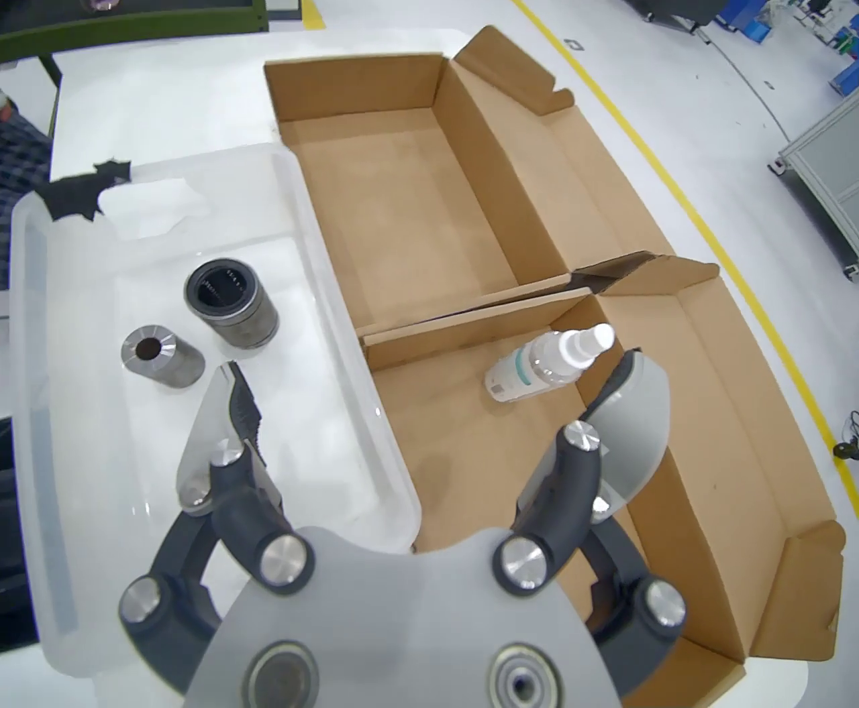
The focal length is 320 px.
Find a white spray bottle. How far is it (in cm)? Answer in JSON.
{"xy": [547, 365], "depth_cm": 21.7}
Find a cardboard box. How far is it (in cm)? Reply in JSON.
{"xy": [703, 402], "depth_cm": 31.5}
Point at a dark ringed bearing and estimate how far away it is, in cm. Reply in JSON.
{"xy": [231, 312], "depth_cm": 22.5}
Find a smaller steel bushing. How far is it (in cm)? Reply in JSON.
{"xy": [162, 356], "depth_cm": 22.6}
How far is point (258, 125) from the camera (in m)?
0.376
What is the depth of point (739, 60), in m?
2.780
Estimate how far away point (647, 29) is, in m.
2.349
